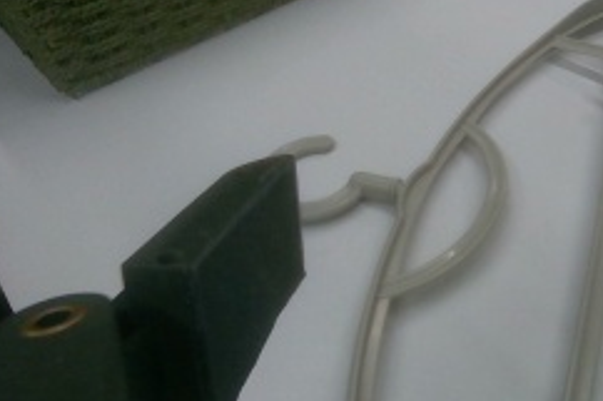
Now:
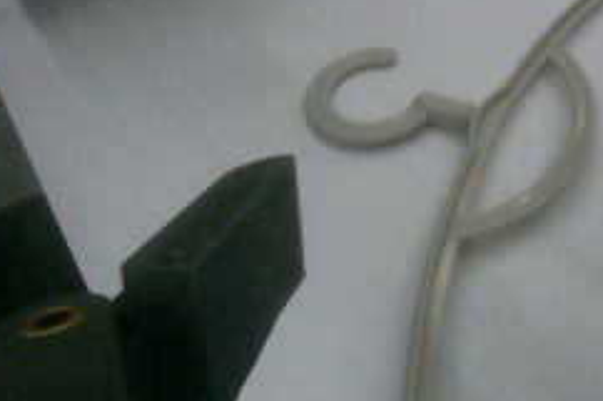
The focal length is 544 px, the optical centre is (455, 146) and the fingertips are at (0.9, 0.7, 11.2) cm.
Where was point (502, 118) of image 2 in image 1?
[427, 188]
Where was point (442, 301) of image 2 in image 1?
[376, 351]
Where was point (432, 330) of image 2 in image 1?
[367, 376]
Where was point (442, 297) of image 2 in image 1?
[376, 348]
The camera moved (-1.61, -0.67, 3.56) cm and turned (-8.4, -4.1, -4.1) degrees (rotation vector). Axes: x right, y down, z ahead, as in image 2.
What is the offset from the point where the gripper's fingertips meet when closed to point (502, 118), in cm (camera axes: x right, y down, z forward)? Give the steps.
Same point in image 1: (427, 188)
Lens distortion: small
With the camera's turn undone = (427, 188) rotated by (8.4, 4.1, 4.1) degrees = (466, 107)
Parallax in x = 466 − 502 = -36 px
Pixels from centre = 466 − 455 = 11 px
Depth = (focal length × move right − pixels from centre × move ahead) / parallax = (544 × (-1.61) − 11 × 3.56) / (-36) = (-875.84 − 39.16) / (-36) = -915 / (-36) = 25.4 cm
Right of the camera = (x − centre x) × depth / focal length = (502 − 455) × 25.4 / 544 = 2.2 cm
Down from the camera = (y − centre y) × depth / focal length = (118 − 146) × 25.4 / 544 = -1.3 cm
Offset = (right, down, depth) − fingertips = (2.2, -1.3, 25.4) − (0.9, 0.7, 11.2) = (1.3, -2.0, 14.2) cm
Between the fingers? no
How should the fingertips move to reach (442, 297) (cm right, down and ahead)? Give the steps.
Same point in image 1: (376, 348)
Lens distortion: small
With the camera's turn undone = (376, 348) rotated by (8.4, 4.1, 4.1) degrees = (407, 256)
Parallax in y = 256 − 297 = -41 px
Pixels from centre = 256 − 146 = 110 px
Depth = (focal length × move down − pixels from centre × move ahead) / parallax = (544 × (-0.67) − 110 × 3.56) / (-41) = (-364.48 − 391.6) / (-41) = -756.08 / (-41) = 18.4 cm
Right of the camera = (x − centre x) × depth / focal length = (442 − 455) × 18.4 / 544 = -0.4 cm
Down from the camera = (y − centre y) × depth / focal length = (297 − 146) × 18.4 / 544 = 5.1 cm
Offset = (right, down, depth) − fingertips = (-0.4, 5.1, 18.4) − (0.9, 0.7, 11.2) = (-1.3, 4.4, 7.2) cm
Between the fingers? no
